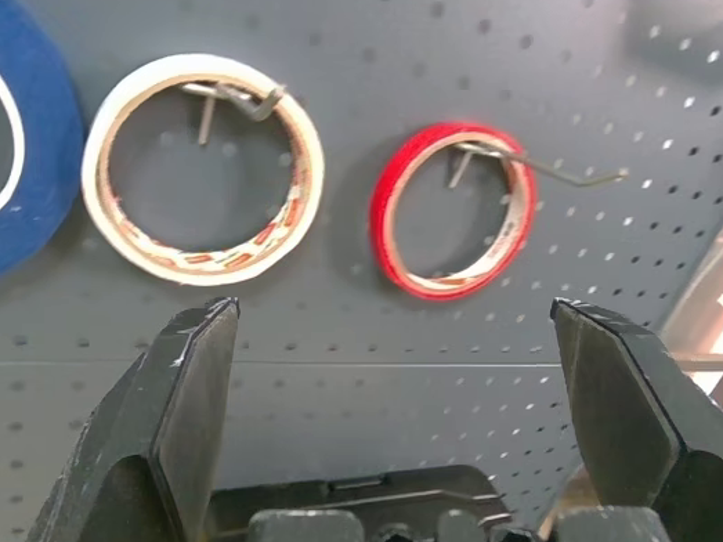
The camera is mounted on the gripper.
Depth to the spot at pixel (187, 501), please.
(1) 13.3 cm
(2) 8.8 cm
Answer: (2)
Which one's further back, the spot at pixel (633, 82) or the spot at pixel (191, 238)?
(1) the spot at pixel (633, 82)
(2) the spot at pixel (191, 238)
Answer: (1)
What depth would a depth sensor at the camera report for the spot at pixel (104, 490)?
(1) 7.1 cm
(2) 4.5 cm
Answer: (1)
